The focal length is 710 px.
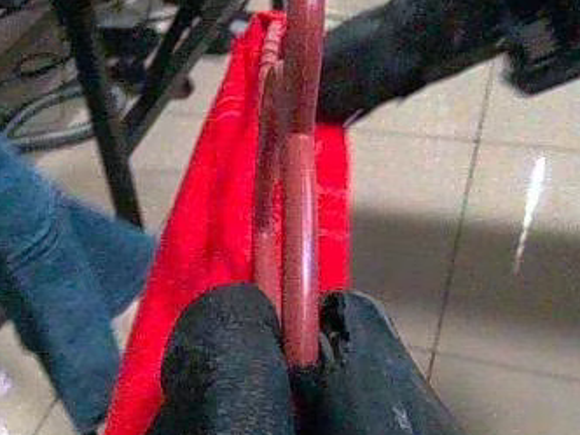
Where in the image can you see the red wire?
[301,105]

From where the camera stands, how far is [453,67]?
24.2 cm

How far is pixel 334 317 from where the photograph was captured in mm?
82

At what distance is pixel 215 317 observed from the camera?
7.9 centimetres

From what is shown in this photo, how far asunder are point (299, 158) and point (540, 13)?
6.17 inches

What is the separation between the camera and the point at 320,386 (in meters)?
0.07

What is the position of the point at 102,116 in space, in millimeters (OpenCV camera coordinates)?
(-205, -110, 769)

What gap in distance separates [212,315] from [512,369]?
3.316 ft

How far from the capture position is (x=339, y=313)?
8.1 centimetres

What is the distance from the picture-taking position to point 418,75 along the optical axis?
24.6cm

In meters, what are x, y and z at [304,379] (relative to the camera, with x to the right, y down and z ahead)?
(0.002, 0.018, 0.077)

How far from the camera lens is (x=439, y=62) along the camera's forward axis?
9.47 inches

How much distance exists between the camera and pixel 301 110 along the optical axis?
0.09m
